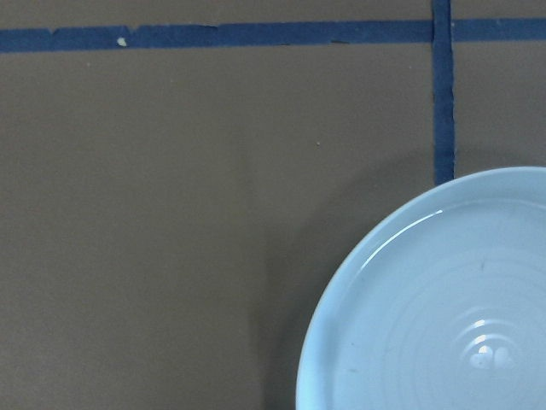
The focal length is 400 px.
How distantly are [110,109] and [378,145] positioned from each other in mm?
116

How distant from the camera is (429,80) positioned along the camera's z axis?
0.175 meters

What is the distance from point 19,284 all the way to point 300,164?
0.429 feet

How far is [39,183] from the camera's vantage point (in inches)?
6.55

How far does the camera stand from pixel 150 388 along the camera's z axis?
0.573ft

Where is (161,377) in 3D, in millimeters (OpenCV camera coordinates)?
(-49, 75, 175)

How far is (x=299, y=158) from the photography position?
0.173m

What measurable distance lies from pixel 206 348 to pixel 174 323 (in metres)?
0.018

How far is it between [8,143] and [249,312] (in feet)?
0.407

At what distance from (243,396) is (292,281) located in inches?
2.22

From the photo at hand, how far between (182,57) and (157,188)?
5.6 centimetres

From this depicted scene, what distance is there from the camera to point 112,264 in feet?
0.558

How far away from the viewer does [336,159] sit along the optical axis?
174 mm

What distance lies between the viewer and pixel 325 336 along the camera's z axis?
0.169 metres

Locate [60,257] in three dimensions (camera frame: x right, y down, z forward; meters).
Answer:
(-0.091, 0.021, 0.169)

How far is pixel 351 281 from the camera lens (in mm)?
169

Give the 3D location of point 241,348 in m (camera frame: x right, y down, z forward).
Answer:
(-0.014, 0.063, 0.176)

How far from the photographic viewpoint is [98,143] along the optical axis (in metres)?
0.167
